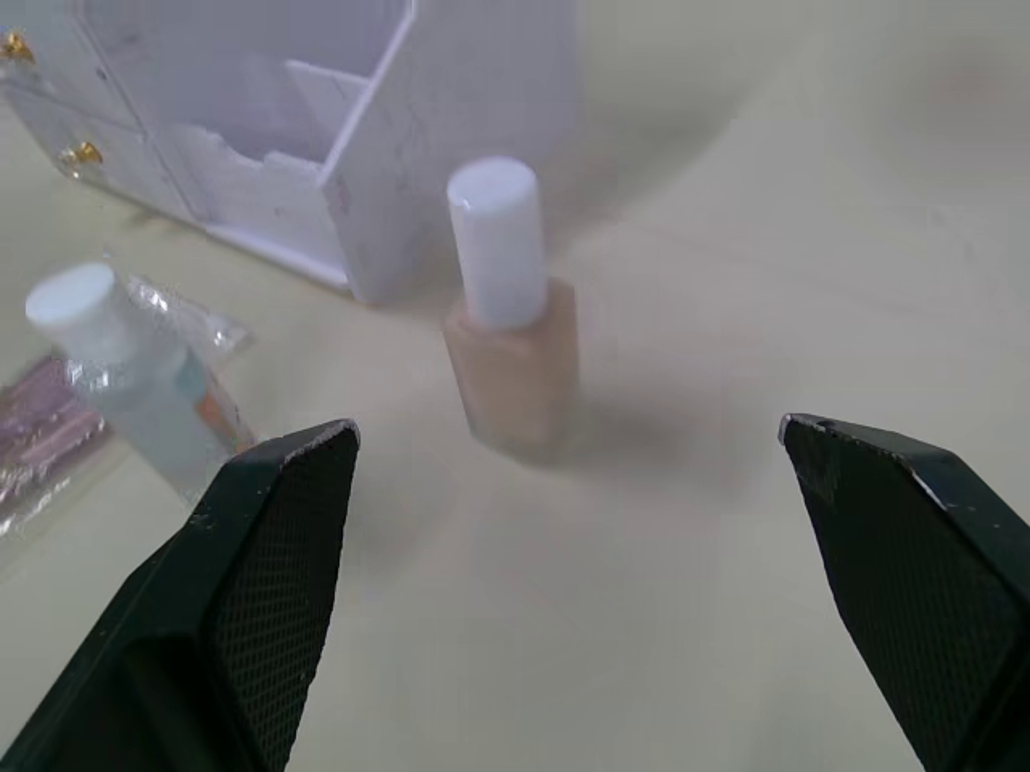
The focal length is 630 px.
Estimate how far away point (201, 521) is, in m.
0.064
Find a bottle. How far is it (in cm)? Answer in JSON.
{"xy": [134, 370], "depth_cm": 16.7}
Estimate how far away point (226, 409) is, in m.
0.198
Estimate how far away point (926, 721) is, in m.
0.068
